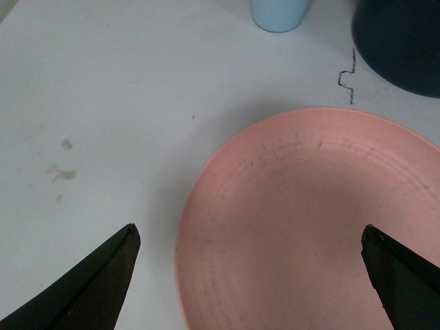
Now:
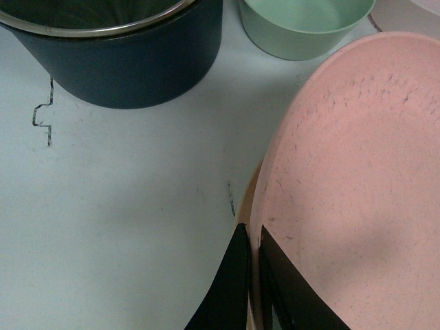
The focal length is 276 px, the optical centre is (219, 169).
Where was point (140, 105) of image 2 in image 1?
out of view
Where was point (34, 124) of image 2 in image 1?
[339, 84]
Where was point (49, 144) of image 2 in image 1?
[351, 103]
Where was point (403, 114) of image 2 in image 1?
out of view
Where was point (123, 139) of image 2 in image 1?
[415, 118]
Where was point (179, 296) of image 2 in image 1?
out of view
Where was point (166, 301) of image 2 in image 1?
out of view
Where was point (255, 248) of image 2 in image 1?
on the gripper
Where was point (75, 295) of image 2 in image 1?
hidden
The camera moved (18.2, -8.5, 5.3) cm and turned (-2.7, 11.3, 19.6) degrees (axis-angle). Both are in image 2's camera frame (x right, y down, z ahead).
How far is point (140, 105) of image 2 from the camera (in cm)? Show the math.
In image 1: out of view, so can't triangulate
Estimated depth ≈ 22.9 cm
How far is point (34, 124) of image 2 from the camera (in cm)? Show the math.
In image 1: (339, 84)
Lens distortion: small
With the camera's turn undone = (339, 84) rotated by (2.7, -11.3, -19.6) degrees = (246, 49)
Parallax in x = 246 - 34 = 212 px
Pixels from centre = 246 - 219 = 27 px
Depth = (focal length × move right - pixels from centre × move ahead) / parallax = (276 × 18.2 - 27 × 5.3) / 212 = (5023.2 - 143.1) / 212 = 4880.1 / 212 = 23.0 cm
